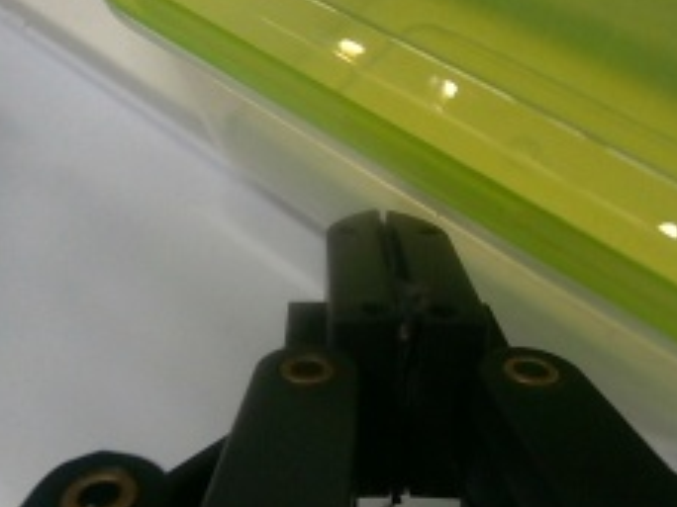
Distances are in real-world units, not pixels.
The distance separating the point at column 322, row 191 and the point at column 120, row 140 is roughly 6.8 cm.
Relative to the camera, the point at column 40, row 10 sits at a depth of 17.7 cm.
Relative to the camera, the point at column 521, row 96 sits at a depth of 17.4 cm.
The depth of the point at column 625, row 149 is 16.6 cm.
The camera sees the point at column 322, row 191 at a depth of 13.4 cm.
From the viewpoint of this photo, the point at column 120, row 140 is 17.0 cm away.
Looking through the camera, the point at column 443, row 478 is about 7.8 cm away.
